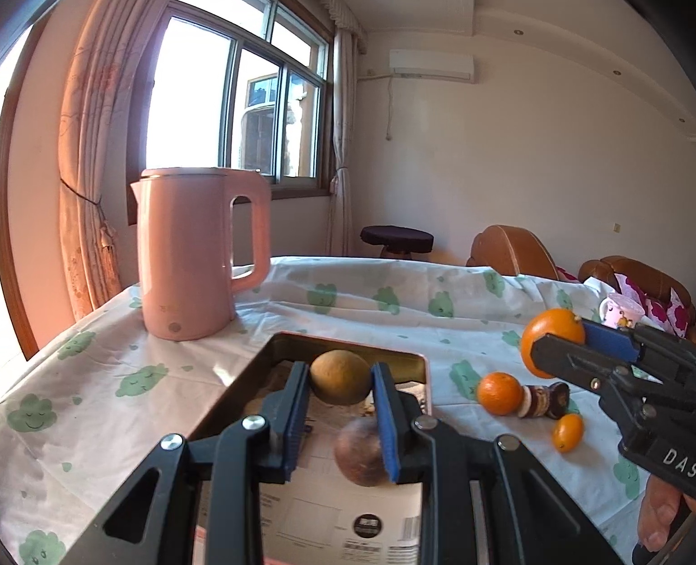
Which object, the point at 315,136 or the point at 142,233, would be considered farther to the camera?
the point at 315,136

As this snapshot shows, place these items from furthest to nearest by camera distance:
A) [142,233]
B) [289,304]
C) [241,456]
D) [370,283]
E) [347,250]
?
[347,250] → [370,283] → [289,304] → [142,233] → [241,456]

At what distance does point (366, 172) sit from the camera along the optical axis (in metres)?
2.500

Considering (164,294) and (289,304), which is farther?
(289,304)

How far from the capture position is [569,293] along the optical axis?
1.446ft

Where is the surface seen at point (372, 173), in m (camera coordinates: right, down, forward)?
(0.235, -1.043, 2.490)

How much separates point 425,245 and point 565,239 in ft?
4.913

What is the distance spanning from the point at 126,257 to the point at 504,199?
8.914 ft

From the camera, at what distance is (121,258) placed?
0.741m

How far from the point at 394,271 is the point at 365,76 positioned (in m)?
2.658

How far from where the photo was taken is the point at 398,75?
209.1cm

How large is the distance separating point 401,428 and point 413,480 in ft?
0.056

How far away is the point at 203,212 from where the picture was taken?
29.0cm

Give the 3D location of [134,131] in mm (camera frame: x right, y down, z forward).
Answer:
(-769, -573, 668)

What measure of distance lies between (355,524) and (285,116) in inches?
80.78

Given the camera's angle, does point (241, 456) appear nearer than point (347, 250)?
Yes

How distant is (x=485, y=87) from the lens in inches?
73.51

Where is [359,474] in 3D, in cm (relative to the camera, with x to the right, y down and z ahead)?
(0.8, 11.8, 14.1)

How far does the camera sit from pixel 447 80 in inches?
77.62

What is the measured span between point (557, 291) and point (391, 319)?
14.76 inches

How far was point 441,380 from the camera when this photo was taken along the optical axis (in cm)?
27.2

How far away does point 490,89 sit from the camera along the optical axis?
1.858m

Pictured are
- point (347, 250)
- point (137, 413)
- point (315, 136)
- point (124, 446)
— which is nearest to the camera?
point (124, 446)
